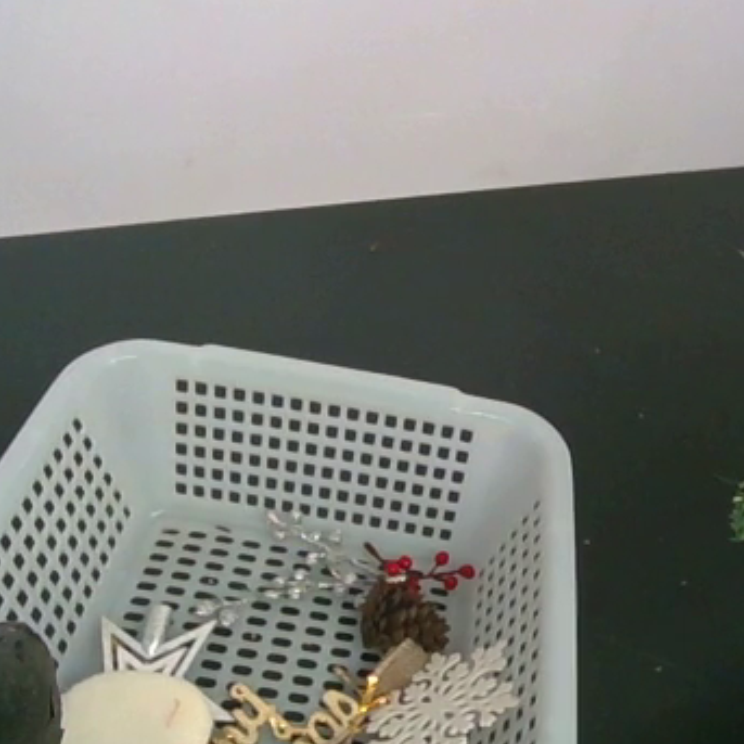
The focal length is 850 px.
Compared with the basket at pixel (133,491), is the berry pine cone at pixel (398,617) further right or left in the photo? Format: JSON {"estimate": "right"}
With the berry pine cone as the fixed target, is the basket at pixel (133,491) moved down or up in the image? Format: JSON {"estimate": "down"}
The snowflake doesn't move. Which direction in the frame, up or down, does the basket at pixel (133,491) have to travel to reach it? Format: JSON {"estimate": "down"}
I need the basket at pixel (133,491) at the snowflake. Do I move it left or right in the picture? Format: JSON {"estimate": "right"}
